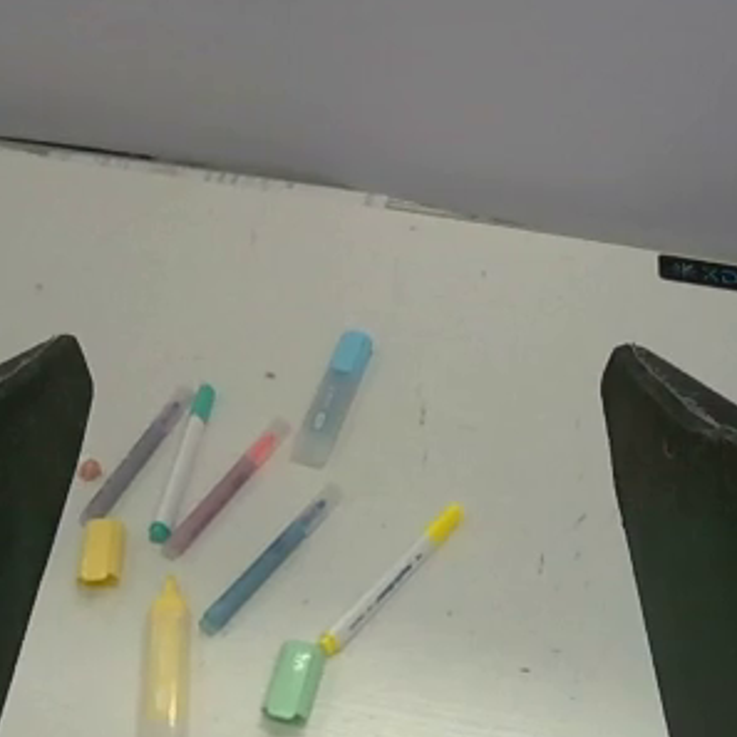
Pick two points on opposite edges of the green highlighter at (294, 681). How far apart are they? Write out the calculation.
Physical size ≈ 4.3 cm
Edge pixels: (282, 723), (306, 642)
Apparent size = √((306 − 282)² + (723 − 642)²) = 84 px
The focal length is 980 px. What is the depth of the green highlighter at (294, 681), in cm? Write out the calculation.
Depth = focal length × physical size / apparent size = 980 × 4.3 / 84 = 50.2 cm
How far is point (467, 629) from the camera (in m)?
0.543
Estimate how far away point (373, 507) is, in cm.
60.6
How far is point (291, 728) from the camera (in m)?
0.497
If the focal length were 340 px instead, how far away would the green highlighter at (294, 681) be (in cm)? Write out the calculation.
Depth = focal length × physical size / apparent size = 340 × 4.3 / 84 = 17.4 cm
